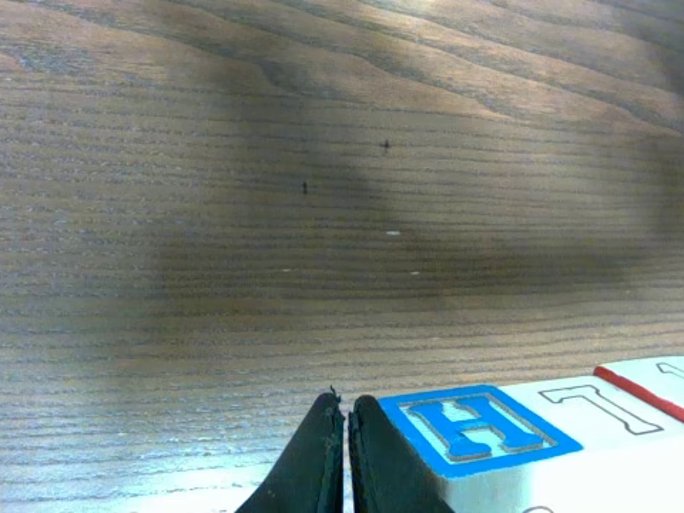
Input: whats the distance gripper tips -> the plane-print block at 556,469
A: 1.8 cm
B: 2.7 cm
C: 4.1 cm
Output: C
